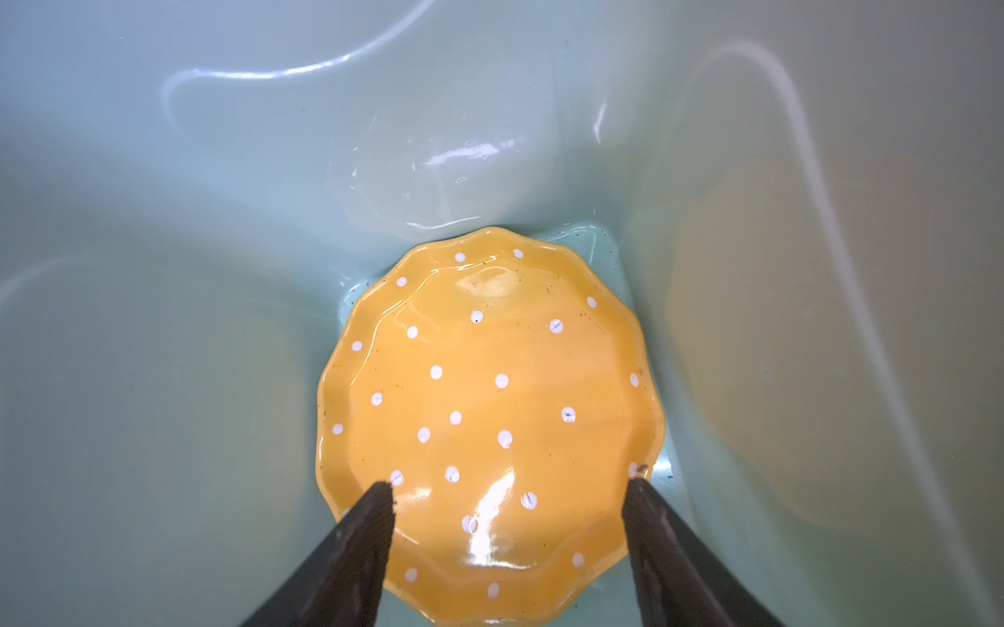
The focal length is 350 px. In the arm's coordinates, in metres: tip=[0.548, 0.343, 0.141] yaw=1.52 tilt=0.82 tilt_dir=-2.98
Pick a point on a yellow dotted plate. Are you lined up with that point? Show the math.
Yellow dotted plate: at (489, 401)
Spot straight below the gripper: (546, 462)
Offset right in the image ≈ -0.033 m
Offset up in the image ≈ 0.030 m
Image right, in the arm's axes = (cos(yaw), sin(yaw)) = (cos(1.52), sin(1.52)) = (0.051, 0.999)
Image up, in the arm's axes = (-sin(yaw), cos(yaw)) = (-0.999, 0.051)
Move = offset right · image right + offset up · image up = -0.033 · (0.051, 0.999) + 0.030 · (-0.999, 0.051) = (-0.032, -0.031) m
Target = tip + move = (0.548, 0.343) + (-0.032, -0.031) = (0.516, 0.312) m
Distance to move = √((-0.032)² + (-0.031)²) = 0.045 m
Lined up (within 0.02 m)? 0.045 ≥ 0.02, so no
